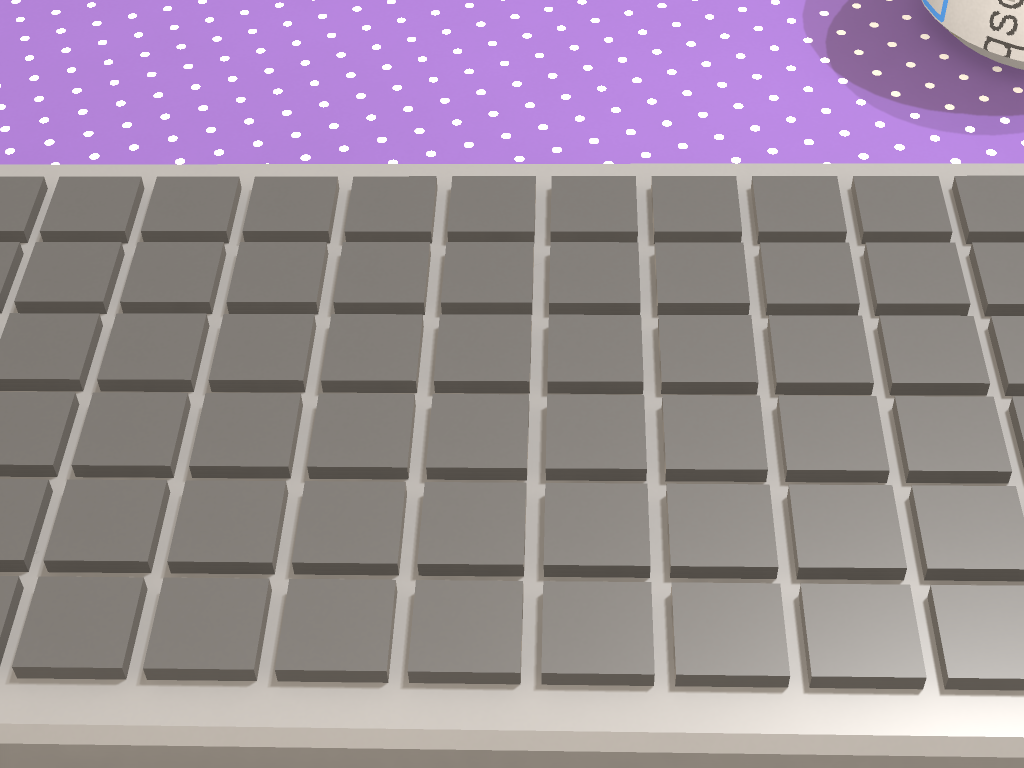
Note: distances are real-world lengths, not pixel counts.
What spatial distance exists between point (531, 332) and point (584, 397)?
0.020 metres

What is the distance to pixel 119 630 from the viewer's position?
22.7cm

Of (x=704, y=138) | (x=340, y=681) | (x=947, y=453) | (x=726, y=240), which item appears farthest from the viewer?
(x=704, y=138)

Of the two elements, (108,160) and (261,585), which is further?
(108,160)

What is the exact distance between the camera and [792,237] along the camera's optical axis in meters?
0.285

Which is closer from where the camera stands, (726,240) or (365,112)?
(726,240)

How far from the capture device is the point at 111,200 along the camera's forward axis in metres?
0.295

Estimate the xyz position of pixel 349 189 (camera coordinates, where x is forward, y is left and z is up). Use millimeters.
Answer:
(300, 31, 38)

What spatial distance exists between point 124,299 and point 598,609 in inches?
4.18

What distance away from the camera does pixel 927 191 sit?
0.953 feet

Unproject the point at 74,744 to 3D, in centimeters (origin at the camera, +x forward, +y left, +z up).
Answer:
(22.0, 6.2, -5.1)

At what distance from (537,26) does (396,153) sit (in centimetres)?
5.5

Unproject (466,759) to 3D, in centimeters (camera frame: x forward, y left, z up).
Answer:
(22.0, 0.6, -5.3)

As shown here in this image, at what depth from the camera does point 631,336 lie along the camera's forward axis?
26.6 centimetres

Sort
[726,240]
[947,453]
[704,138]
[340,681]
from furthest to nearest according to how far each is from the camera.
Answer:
[704,138] > [726,240] > [947,453] > [340,681]

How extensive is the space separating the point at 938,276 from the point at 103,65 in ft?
0.637

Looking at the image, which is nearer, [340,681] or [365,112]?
[340,681]

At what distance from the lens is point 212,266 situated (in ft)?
0.923

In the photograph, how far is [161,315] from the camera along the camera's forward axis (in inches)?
10.74

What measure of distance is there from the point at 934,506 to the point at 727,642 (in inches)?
1.65

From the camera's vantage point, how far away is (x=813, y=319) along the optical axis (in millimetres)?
268

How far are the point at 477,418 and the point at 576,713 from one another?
0.183 feet

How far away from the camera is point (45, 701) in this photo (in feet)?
0.730
